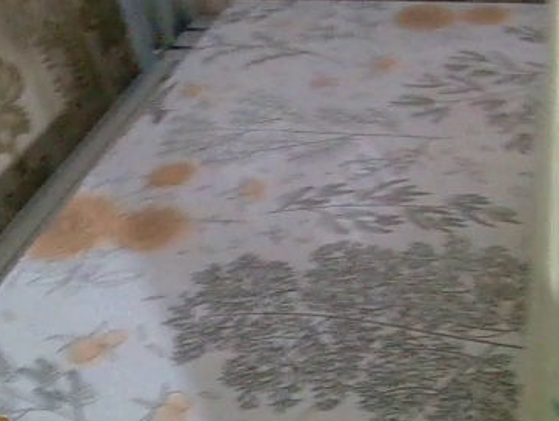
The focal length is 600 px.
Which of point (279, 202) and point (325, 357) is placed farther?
point (279, 202)

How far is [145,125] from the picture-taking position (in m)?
0.348

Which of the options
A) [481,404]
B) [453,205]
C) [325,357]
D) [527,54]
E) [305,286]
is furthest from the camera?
[527,54]

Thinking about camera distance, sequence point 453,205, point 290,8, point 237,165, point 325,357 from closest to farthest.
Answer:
point 325,357 → point 453,205 → point 237,165 → point 290,8

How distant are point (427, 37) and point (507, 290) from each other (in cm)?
21.1

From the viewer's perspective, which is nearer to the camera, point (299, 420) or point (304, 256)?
point (299, 420)

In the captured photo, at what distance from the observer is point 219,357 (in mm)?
221

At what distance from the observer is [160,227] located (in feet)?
0.918

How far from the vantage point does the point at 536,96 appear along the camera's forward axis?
1.043 ft

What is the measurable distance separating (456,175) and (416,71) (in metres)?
0.099

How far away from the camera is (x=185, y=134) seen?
334 millimetres

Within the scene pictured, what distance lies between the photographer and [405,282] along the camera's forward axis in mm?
235

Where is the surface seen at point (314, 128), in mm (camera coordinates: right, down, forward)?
(19, -44, 322)

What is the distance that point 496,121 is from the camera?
0.306m

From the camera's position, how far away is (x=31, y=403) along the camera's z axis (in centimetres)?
21.8

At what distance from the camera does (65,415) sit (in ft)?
0.697

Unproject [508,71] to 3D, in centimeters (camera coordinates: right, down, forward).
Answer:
(13.2, -8.0, 34.0)

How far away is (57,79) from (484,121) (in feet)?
0.916

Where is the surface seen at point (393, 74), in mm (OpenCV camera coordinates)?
(68, -80, 353)

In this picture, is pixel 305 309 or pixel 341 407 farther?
pixel 305 309

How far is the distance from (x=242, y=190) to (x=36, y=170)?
0.584 ft

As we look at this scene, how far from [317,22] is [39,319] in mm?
274
